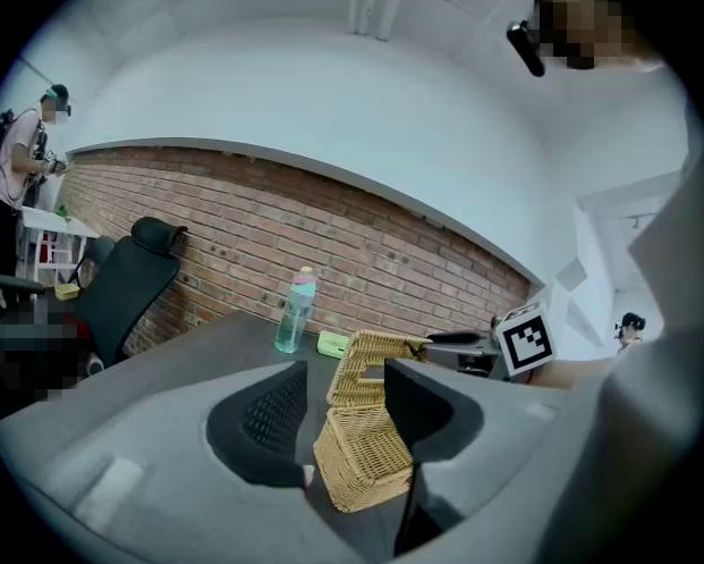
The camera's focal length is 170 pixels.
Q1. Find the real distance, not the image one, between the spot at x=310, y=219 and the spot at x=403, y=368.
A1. approx. 28.4 inches

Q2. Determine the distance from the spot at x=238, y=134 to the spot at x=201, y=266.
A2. approx. 24.1 inches

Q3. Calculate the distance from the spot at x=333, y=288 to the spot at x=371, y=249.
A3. approx. 9.5 inches

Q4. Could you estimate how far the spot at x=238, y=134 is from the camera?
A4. approx. 19.9 inches

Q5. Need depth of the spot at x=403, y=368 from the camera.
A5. approx. 3.9 inches

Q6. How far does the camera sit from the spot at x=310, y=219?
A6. approx. 27.8 inches

